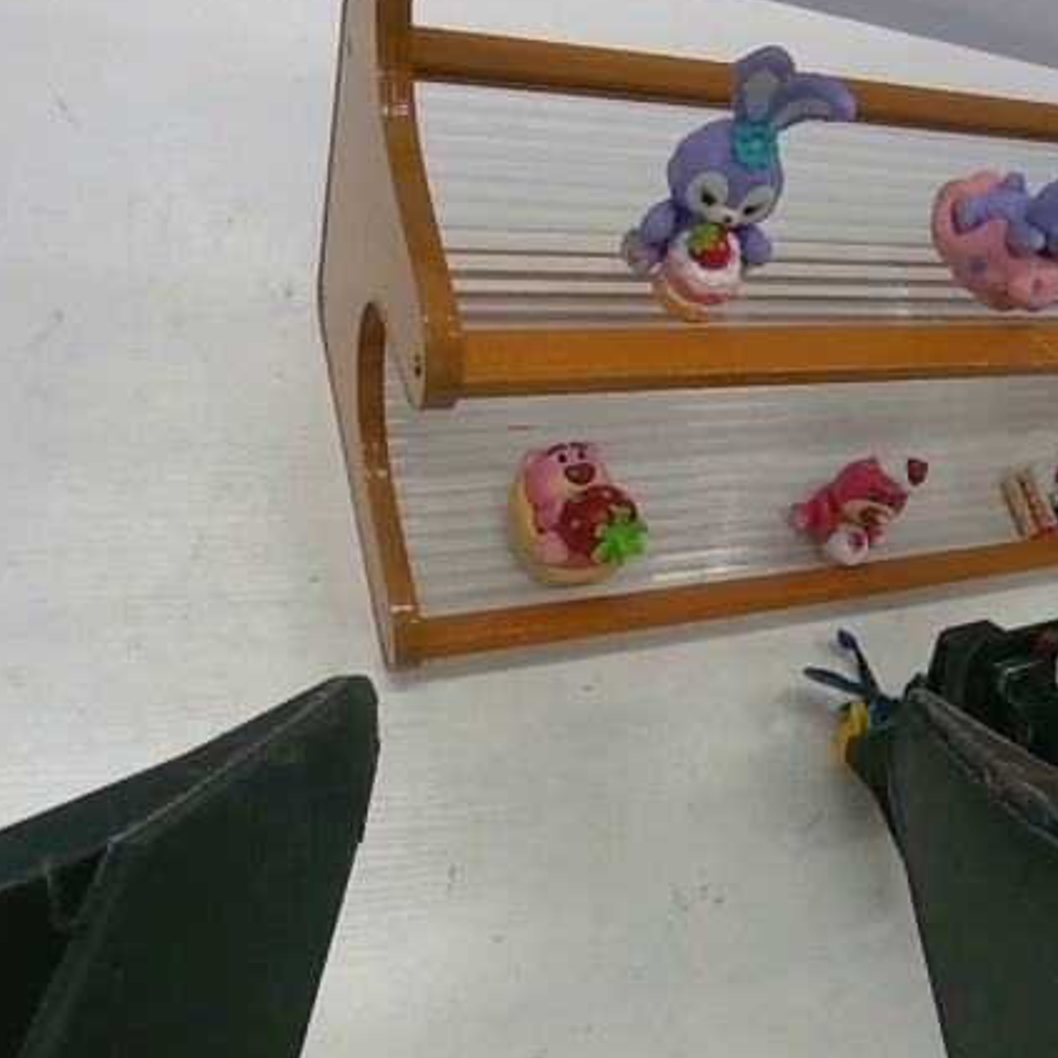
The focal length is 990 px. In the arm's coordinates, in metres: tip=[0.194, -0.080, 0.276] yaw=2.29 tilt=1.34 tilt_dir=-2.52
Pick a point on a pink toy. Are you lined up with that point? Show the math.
Pink toy: pixel (849, 513)
Going straight down, the gripper lands at: (404, 906)
Offset right in the image ≈ 0.183 m
Offset up in the image ≈ 0.186 m
Image right, in the arm's axes = (cos(yaw), sin(yaw)) = (cos(2.29), sin(2.29)) = (-0.659, 0.752)
Image up, in the arm's axes = (-sin(yaw), cos(yaw)) = (-0.752, -0.659)
Move = offset right · image right + offset up · image up = 0.183 · (-0.659, 0.752) + 0.186 · (-0.752, -0.659) = (-0.260, 0.015) m
Goal = tip + move = (0.194, -0.080) + (-0.260, 0.015) = (-0.066, -0.065) m
Length of the move = √((-0.260)² + 0.015²) = 0.260 m
Lined up (within 0.02 m)? 0.260 ≥ 0.02, so no
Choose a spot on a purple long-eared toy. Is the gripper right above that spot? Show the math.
Purple long-eared toy: pixel (726, 181)
Going straight down, the gripper lands at: (404, 906)
Offset right in the image ≈ 0.047 m
Offset up in the image ≈ 0.190 m
Image right, in the arm's axes = (cos(yaw), sin(yaw)) = (cos(2.29), sin(2.29)) = (-0.659, 0.752)
Image up, in the arm's axes = (-sin(yaw), cos(yaw)) = (-0.752, -0.659)
Move = offset right · image right + offset up · image up = 0.047 · (-0.659, 0.752) + 0.190 · (-0.752, -0.659) = (-0.174, -0.090) m
Goal = tip + move = (0.194, -0.080) + (-0.174, -0.090) = (0.020, -0.170) m
Length of the move = √((-0.174)² + (-0.090)²) = 0.196 m
Lined up (within 0.02 m)? 0.196 ≥ 0.02, so no
